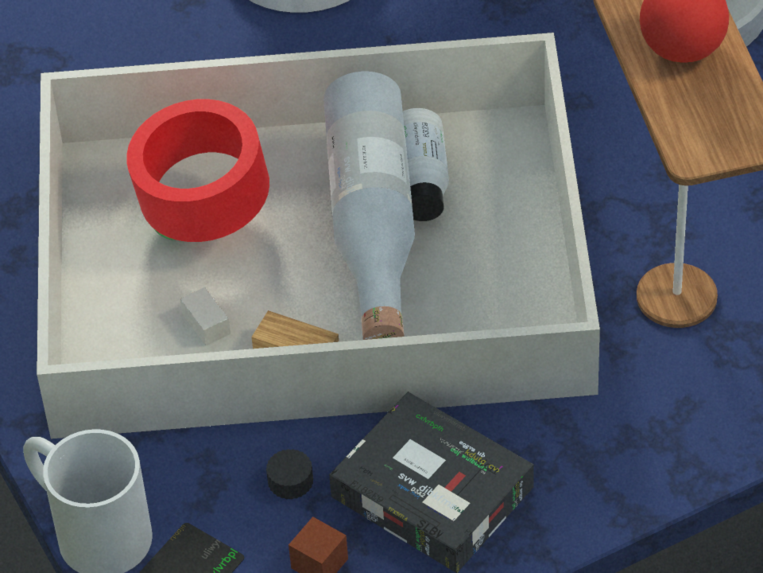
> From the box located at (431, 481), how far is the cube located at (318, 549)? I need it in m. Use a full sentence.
The distance separating the box located at (431, 481) and the cube located at (318, 549) is roughly 0.1 m.
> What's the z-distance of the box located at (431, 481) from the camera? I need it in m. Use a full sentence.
In this image, the depth of the box located at (431, 481) is roughly 2.0 m.
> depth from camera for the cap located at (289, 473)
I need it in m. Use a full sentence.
The range from the camera to the cap located at (289, 473) is 2.0 m.
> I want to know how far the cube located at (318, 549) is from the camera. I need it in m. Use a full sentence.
Measured from the camera, the cube located at (318, 549) is 1.9 m away.
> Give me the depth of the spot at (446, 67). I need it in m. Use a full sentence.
The spot at (446, 67) sits 2.2 m from the camera.
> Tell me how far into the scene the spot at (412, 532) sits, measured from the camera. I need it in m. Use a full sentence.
The depth of the spot at (412, 532) is 2.0 m.
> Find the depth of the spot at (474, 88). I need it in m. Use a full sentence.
The distance between the lens and the spot at (474, 88) is 2.2 m.
